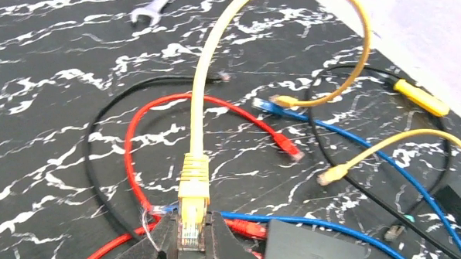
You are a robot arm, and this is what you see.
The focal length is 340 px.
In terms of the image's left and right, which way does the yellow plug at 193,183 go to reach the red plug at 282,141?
Right.
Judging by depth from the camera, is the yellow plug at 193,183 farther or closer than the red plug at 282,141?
Closer.
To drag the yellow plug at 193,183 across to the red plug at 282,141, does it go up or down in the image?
Up.
